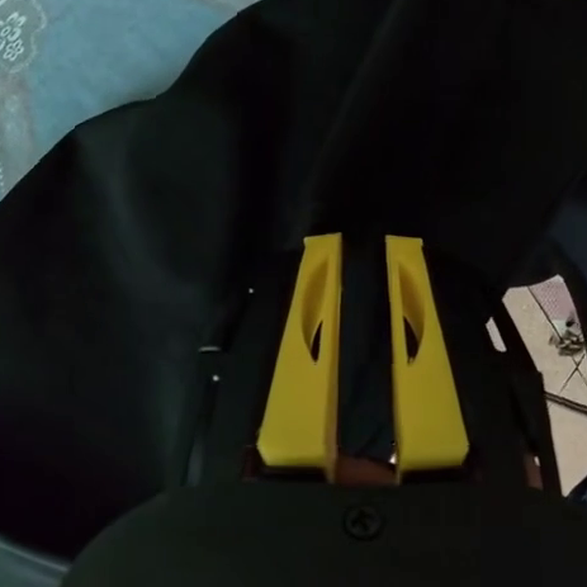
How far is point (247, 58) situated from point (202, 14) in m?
0.091

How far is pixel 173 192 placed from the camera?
250 millimetres

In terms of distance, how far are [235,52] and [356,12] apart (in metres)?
0.131

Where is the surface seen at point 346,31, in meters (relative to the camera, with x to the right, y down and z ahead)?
(0.040, -0.243, 0.273)

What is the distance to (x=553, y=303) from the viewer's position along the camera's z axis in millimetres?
1219

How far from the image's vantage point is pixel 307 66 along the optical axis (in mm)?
271

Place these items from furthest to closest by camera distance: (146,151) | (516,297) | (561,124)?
(516,297) > (561,124) > (146,151)

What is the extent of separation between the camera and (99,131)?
24.3 centimetres

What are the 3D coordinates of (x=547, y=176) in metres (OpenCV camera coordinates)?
(0.279, -0.127, 0.315)

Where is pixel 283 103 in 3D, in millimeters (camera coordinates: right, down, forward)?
(-13, -153, 267)

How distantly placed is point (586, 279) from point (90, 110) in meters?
0.629

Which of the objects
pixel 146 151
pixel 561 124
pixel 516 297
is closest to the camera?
pixel 146 151

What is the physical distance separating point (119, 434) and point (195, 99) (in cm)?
26.3

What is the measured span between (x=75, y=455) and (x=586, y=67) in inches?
29.69

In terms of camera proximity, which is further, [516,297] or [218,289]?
[516,297]

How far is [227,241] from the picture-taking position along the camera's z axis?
26.6 centimetres

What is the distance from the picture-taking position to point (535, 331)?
1.241 m

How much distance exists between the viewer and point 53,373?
250mm

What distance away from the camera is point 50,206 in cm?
24.3

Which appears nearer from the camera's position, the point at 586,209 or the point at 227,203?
the point at 227,203

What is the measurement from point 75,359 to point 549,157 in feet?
1.655

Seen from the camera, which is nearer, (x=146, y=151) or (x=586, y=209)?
(x=146, y=151)

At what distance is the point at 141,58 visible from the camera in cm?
27.2
